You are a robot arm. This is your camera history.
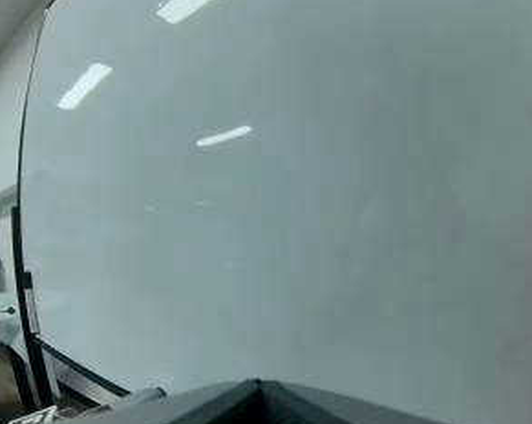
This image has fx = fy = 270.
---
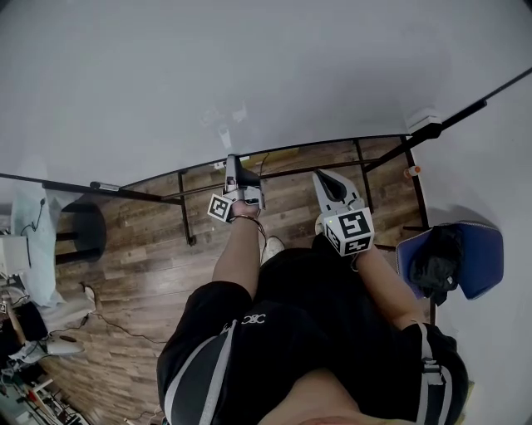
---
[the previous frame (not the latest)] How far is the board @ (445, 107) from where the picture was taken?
11.3 in
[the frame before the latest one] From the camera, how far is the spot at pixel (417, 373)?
11.4 in
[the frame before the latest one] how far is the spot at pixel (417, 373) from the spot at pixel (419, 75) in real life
14.6 in
